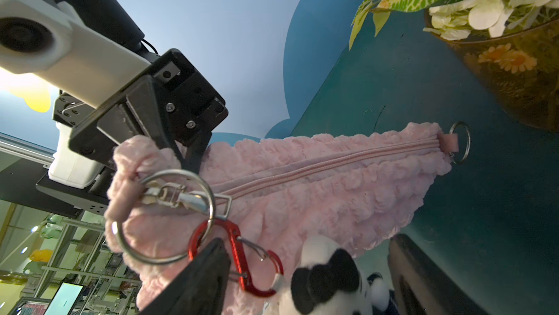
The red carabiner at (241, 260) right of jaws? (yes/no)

no

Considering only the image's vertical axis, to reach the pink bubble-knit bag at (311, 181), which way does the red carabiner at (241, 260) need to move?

up

